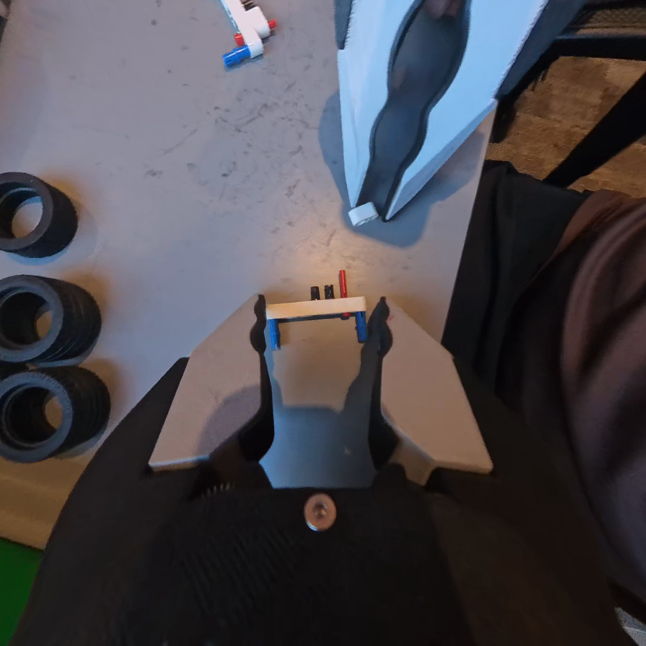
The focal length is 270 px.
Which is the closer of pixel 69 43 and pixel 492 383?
pixel 69 43

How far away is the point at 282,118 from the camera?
16.0 cm

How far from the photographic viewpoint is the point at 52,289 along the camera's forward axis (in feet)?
0.424

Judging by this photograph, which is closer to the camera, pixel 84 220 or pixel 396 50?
pixel 396 50

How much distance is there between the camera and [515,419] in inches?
2.81

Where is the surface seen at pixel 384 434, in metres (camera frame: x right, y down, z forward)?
(0.016, 0.029, 0.071)

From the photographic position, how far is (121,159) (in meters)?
0.156

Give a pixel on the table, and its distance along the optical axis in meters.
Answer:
[175, 140], 0.158 meters

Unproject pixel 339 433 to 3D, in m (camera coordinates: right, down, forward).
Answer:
(0.009, 0.061, 0.150)

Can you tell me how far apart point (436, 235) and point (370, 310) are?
0.192 feet

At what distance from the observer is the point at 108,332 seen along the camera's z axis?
0.151 metres

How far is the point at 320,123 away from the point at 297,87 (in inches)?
1.03

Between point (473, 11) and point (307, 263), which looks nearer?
point (473, 11)

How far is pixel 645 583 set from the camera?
163 mm

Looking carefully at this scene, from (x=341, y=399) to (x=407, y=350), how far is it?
0.223ft

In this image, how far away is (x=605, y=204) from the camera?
0.801ft

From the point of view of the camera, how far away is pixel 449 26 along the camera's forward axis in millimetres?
164

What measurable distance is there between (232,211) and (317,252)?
0.055 metres
